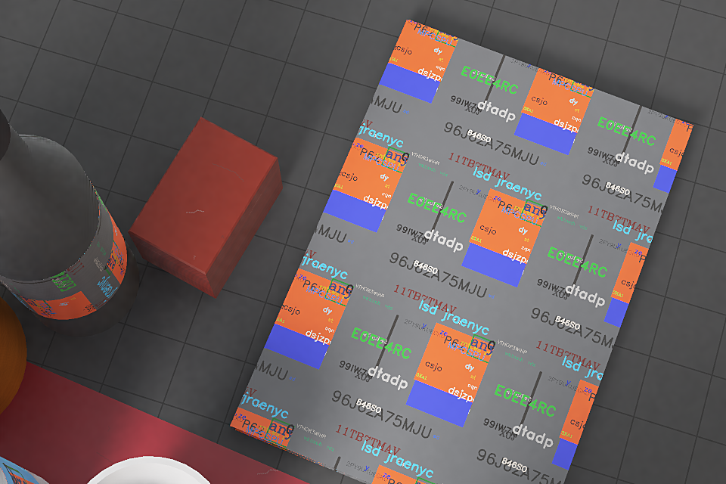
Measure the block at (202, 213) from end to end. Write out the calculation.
Actual span ≈ 8.0 cm
Edges: (168, 271), (246, 141)
Span in pixels = √((246 − 168)² + (271 − 141)²) = 152 px
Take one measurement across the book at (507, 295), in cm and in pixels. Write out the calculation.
Actual span ≈ 16.5 cm
Edges: (317, 225), (616, 336)
Span in pixels = √((616 − 317)² + (336 − 225)²) = 319 px
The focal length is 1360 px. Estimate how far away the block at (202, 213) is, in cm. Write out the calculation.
Depth = focal length × actual span / span in pixels = 1360 × 8.0 / 152 = 71.6 cm
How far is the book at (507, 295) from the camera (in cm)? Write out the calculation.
Depth = focal length × actual span / span in pixels = 1360 × 16.5 / 319 = 70.3 cm
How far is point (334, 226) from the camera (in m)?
0.72
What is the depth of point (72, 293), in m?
0.63
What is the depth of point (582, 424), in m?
0.69
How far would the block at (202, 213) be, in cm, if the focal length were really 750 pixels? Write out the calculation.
Depth = focal length × actual span / span in pixels = 750 × 8.0 / 152 = 39.5 cm
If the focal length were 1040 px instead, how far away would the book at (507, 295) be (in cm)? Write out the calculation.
Depth = focal length × actual span / span in pixels = 1040 × 16.5 / 319 = 53.8 cm
